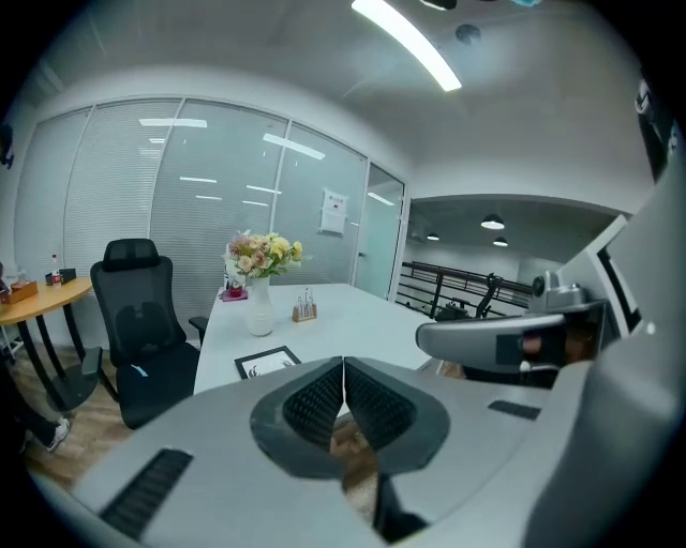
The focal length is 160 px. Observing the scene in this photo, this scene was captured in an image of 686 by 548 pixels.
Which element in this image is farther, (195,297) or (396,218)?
(396,218)

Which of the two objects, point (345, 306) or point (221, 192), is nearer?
point (345, 306)

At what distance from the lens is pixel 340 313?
2.607ft

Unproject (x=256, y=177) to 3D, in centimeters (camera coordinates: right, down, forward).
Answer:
(-80.0, -92.4, 127.0)

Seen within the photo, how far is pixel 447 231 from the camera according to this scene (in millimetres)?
3729

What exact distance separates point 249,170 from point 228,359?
1.578 metres

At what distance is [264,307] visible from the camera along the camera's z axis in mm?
486

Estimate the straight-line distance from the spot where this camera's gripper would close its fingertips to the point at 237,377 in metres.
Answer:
0.374

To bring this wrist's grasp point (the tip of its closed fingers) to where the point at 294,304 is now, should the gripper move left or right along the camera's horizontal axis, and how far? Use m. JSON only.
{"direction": "left", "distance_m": 0.262}

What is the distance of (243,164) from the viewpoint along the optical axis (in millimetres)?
1175

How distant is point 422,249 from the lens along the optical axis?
4372 millimetres

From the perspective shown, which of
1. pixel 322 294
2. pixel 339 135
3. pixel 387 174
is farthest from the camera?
pixel 387 174

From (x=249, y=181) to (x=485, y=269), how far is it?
4.514m

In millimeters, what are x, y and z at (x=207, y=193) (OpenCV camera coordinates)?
(-1166, -715, 1064)

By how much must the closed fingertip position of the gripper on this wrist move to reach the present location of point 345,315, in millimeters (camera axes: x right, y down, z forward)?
(8, 140, 659)

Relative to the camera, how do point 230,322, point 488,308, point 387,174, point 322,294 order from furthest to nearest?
point 387,174, point 488,308, point 322,294, point 230,322

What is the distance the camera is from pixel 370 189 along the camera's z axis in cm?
220.7

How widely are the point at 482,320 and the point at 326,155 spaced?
6.906 feet

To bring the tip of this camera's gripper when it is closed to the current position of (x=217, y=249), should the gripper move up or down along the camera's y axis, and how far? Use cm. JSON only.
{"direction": "up", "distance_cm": 28.0}

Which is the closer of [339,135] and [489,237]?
[339,135]

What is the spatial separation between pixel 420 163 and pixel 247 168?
279.8cm

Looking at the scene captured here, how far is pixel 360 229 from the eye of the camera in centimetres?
208.1

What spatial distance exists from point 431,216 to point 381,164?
2.704m

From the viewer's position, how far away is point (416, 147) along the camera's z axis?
2449 millimetres

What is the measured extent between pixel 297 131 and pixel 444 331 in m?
2.118

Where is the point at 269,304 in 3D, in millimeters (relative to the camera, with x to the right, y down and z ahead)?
(-243, 97, 508)

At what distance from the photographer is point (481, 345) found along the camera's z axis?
0.255 feet
